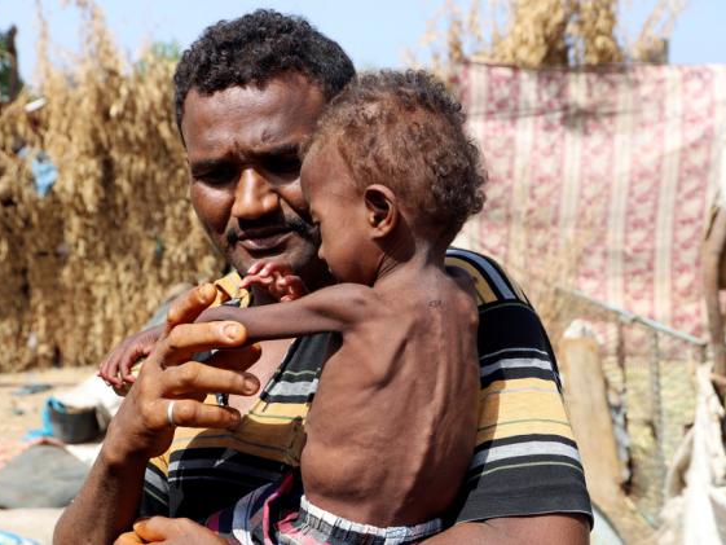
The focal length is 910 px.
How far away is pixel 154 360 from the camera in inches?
57.6

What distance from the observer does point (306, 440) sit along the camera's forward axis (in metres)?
1.48

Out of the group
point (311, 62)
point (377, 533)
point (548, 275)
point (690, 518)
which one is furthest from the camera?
point (548, 275)

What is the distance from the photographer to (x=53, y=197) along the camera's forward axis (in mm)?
10645

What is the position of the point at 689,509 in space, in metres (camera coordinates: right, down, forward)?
(1.64, 1.19, 4.53)

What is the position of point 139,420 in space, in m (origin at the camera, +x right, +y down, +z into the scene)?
(-0.35, 0.23, 1.43)

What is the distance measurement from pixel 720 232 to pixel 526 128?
5.16 metres

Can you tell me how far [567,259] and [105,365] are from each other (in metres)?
8.27

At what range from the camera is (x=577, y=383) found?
5.97 meters

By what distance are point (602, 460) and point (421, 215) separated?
16.1 feet

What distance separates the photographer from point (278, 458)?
157 centimetres

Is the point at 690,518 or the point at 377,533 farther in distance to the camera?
the point at 690,518

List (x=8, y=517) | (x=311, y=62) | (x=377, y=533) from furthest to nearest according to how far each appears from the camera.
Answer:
(x=8, y=517) → (x=311, y=62) → (x=377, y=533)

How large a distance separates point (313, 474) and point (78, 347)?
1009 cm

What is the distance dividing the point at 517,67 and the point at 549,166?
1117mm

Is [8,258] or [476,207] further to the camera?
[8,258]

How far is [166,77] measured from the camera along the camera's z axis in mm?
10137

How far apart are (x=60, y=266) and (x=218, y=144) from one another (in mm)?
9642

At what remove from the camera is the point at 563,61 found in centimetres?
1003

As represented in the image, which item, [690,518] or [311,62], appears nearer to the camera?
[311,62]

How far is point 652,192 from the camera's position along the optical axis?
9.67 m

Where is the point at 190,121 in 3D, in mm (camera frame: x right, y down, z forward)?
(-341, -300, 1812)

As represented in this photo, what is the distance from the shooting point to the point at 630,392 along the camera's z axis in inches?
317
